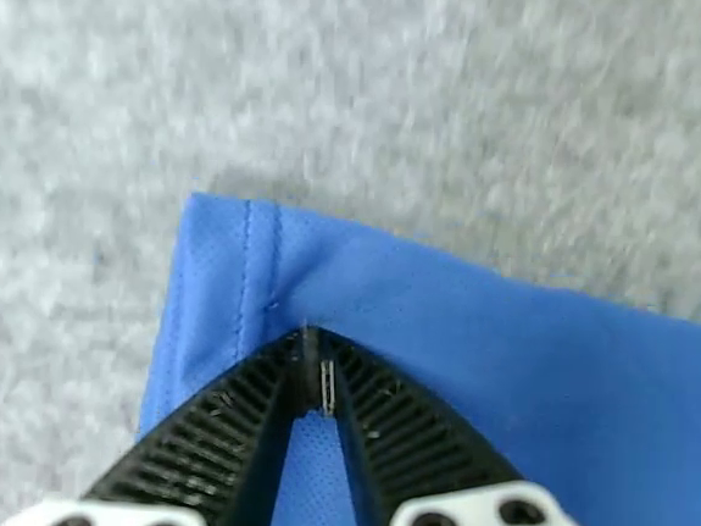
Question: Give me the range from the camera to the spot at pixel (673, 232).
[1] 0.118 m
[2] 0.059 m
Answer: [1]

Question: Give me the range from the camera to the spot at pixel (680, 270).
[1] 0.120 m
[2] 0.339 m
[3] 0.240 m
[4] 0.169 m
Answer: [1]

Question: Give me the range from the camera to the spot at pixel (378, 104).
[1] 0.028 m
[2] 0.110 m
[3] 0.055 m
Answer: [2]

